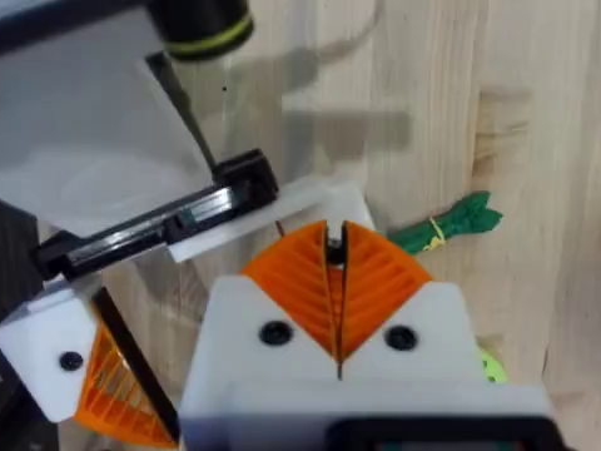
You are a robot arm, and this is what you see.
Tell me the distance from the viewpoint to the surface at [262, 264]. I'd say 17.3 centimeters.
How far away from the viewer does the surface at [252, 64] sit? It's about 36.1 centimeters away.
How far into the scene is the surface at [541, 306], counting from the camera? Close to 41.4 centimeters.
Where along the depth axis is the surface at [597, 117], counting from the camera? Roughly 37.9 centimeters from the viewpoint.
